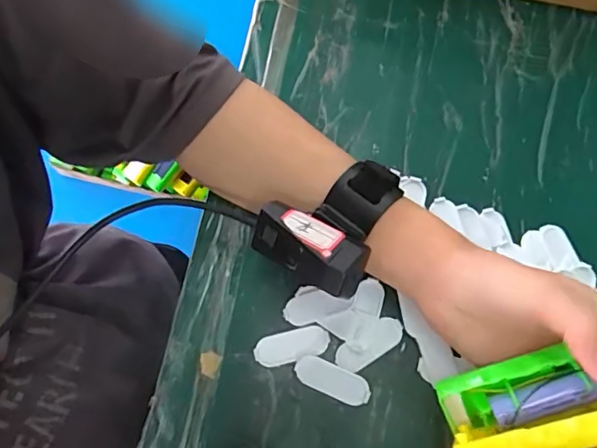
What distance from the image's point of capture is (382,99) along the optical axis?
1.346 feet

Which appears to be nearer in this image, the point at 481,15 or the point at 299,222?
the point at 299,222

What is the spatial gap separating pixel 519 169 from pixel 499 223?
48 mm

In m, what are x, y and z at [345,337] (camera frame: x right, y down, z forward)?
(0.032, 0.076, 0.352)

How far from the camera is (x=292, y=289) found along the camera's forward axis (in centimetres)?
36.3

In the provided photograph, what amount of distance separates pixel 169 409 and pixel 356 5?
34.1cm

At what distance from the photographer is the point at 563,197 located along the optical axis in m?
0.382

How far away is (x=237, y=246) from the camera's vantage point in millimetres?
376

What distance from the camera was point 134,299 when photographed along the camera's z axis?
474mm

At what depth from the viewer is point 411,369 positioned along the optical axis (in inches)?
13.74

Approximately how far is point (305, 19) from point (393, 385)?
11.53 inches

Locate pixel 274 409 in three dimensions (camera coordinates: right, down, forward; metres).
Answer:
(-0.016, 0.121, 0.345)

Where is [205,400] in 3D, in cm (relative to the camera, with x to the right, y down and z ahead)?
(-6.1, 11.6, 34.7)

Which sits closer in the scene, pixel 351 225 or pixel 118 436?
pixel 351 225

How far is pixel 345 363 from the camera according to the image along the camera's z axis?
1.143ft

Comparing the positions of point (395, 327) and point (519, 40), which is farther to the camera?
point (519, 40)

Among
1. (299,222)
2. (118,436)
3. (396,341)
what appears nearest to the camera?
(299,222)

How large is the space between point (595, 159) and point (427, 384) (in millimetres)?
208

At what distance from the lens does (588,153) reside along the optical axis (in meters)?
0.390

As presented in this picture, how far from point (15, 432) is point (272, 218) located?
252 millimetres

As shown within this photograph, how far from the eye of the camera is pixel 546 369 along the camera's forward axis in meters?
0.272

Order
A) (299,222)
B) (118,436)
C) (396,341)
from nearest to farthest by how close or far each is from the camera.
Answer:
(299,222), (396,341), (118,436)

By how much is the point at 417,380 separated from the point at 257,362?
0.107 metres
